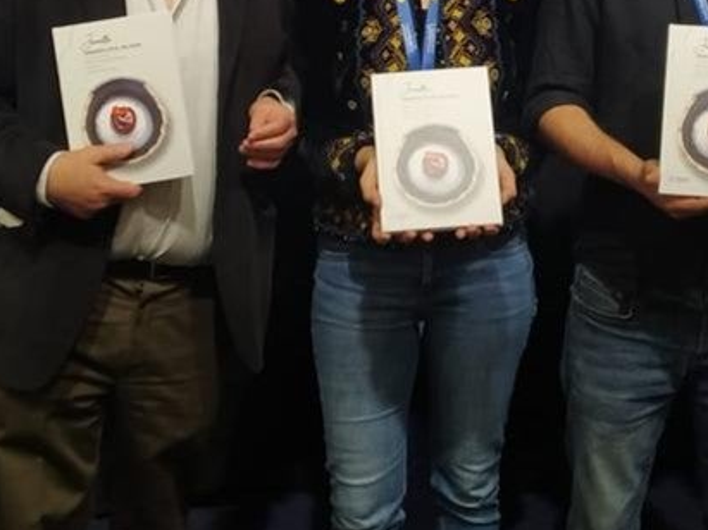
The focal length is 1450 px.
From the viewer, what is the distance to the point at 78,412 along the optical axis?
2116 millimetres

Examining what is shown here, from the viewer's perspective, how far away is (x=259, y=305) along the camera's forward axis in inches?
81.7

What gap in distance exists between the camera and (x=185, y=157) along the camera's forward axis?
75.1 inches

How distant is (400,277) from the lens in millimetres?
2030

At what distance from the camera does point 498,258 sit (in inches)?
80.6

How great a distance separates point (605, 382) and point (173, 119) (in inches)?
27.9

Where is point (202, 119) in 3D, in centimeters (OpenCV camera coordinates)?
(-21, -20, 201)

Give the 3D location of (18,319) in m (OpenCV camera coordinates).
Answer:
(-0.46, 0.07, 2.01)

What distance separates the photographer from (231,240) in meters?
2.06

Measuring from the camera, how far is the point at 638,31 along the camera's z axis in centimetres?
190

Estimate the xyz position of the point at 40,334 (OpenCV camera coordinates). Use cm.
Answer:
(-43, 10, 201)

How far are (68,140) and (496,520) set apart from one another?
858mm

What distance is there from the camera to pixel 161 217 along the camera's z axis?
2.04m

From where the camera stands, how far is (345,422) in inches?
83.7

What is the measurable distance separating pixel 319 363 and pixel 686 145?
0.64m
